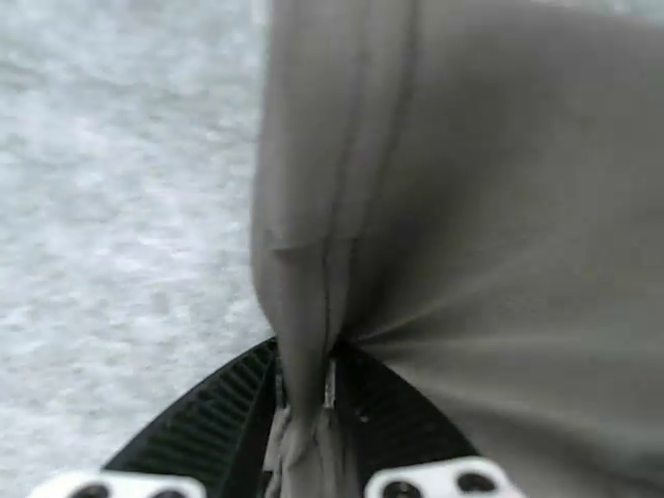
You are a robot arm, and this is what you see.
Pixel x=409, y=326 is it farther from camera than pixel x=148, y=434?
Yes.
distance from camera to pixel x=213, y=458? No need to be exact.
8 cm.
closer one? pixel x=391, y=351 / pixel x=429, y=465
Pixel x=429, y=465.
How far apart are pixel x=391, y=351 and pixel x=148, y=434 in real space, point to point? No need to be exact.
7 cm.
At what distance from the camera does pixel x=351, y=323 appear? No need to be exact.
12 cm.
